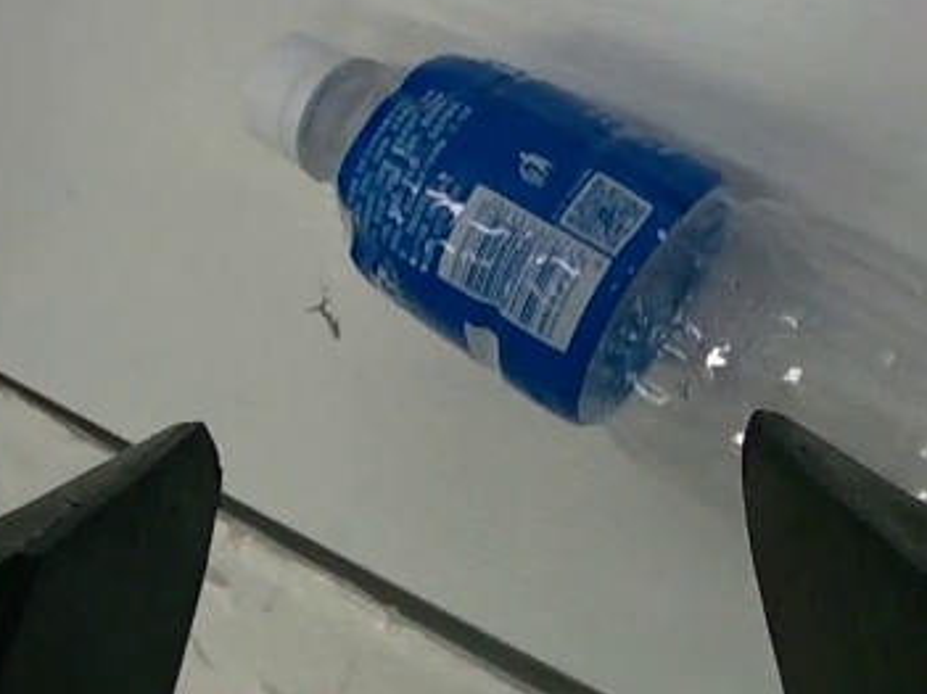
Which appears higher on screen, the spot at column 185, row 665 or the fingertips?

The fingertips are higher in the image.

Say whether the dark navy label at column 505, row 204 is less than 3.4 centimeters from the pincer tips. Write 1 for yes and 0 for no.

0

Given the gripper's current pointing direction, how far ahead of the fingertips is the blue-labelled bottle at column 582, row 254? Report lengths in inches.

Looks like 2.1 inches.

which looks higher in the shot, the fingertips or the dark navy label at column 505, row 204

In the shot, the dark navy label at column 505, row 204 appears higher than the fingertips.

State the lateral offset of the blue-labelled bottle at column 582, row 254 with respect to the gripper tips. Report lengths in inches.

Roughly 0.7 inches to the right.

